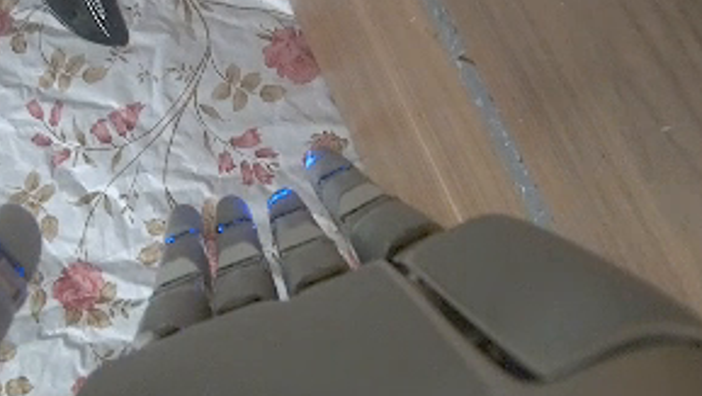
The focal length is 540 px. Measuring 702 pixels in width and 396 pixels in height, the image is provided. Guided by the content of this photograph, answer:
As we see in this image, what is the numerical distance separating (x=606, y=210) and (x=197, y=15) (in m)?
0.424

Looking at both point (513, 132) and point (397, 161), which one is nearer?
point (513, 132)

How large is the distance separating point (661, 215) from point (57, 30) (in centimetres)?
51.6

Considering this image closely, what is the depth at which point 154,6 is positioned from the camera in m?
0.527

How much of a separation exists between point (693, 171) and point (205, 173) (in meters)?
0.385

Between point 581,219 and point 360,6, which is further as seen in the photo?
point 360,6

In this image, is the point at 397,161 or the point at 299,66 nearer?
the point at 397,161

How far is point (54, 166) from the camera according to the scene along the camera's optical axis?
0.476 metres

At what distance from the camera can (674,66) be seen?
187mm

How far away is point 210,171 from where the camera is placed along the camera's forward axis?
500mm

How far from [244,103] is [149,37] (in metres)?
0.117

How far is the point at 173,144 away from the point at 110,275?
0.127 metres

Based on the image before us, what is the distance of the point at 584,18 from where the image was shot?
0.209 metres

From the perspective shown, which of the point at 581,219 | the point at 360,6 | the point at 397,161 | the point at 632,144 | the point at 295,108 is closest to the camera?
the point at 632,144

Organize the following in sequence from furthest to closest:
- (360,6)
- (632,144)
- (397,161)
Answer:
1. (397,161)
2. (360,6)
3. (632,144)

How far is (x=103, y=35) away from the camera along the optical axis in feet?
0.729

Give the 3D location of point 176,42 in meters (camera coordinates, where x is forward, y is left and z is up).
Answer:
(0.520, 0.177, 0.145)

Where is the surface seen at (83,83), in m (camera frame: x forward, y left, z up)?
(0.491, 0.264, 0.104)

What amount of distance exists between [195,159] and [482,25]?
313 mm

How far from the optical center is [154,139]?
1.621ft

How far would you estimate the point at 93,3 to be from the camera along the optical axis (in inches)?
8.42

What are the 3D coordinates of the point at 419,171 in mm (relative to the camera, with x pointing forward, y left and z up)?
(415, -44, 18)

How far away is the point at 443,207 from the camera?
404 millimetres
